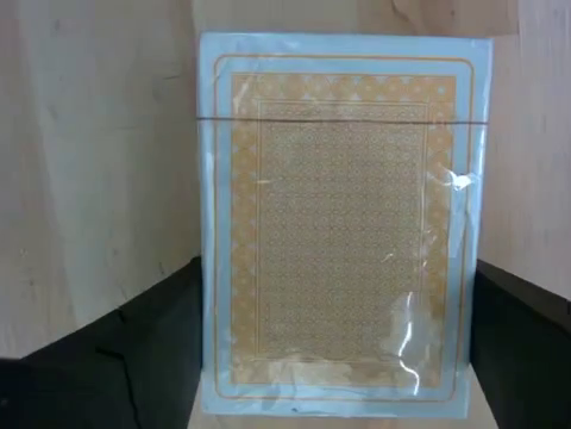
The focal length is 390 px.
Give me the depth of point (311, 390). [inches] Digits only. 3.5
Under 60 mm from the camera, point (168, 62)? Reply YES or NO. NO
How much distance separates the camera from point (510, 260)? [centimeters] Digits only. 11.9
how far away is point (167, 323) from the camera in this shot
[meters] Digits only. 0.074
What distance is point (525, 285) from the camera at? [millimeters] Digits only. 85
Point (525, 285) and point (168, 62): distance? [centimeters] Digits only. 11.5
